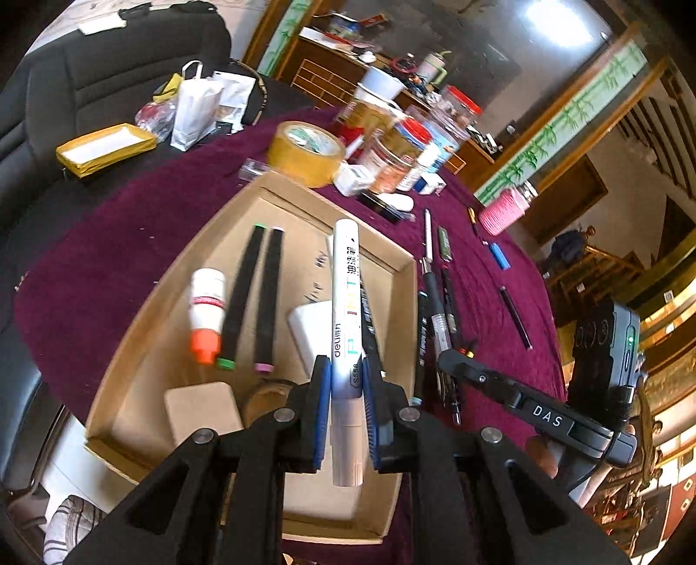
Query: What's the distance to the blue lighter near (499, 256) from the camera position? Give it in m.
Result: 0.578 m.
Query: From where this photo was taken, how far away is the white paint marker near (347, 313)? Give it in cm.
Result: 13.3 cm.
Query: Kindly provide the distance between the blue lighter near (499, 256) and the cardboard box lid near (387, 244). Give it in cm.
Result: 42.6 cm.
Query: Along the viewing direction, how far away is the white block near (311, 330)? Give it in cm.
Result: 20.3 cm.
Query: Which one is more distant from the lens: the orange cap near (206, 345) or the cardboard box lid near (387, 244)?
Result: The cardboard box lid.
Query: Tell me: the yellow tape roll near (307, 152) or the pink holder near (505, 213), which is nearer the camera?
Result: The yellow tape roll.
